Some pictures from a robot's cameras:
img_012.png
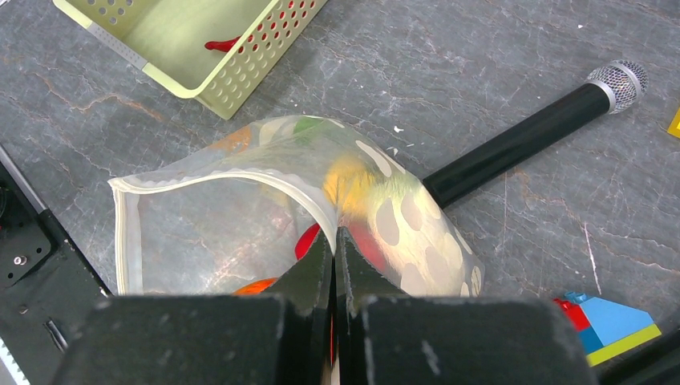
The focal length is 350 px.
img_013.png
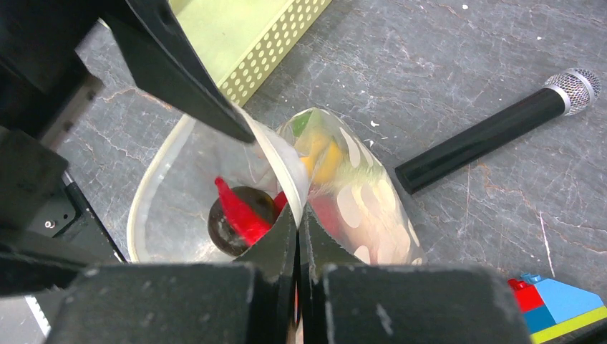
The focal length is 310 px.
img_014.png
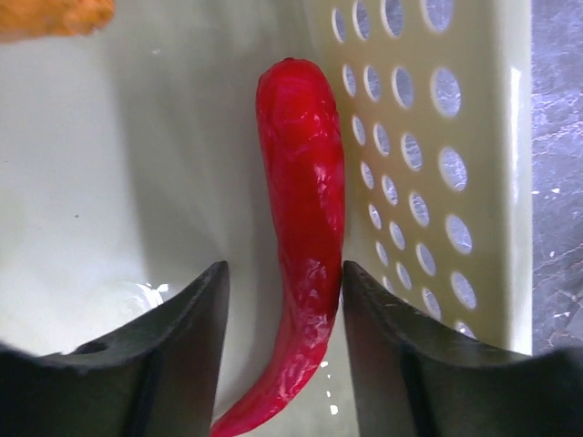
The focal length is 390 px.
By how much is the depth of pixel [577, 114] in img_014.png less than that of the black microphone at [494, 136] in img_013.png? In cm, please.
17.6
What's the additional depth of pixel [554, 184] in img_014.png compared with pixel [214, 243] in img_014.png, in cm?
2.4
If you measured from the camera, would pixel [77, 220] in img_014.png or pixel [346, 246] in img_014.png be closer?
pixel [77, 220] in img_014.png
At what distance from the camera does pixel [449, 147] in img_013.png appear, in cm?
34.0
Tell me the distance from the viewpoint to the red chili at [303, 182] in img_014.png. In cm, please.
11.8
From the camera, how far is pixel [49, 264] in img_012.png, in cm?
38.4
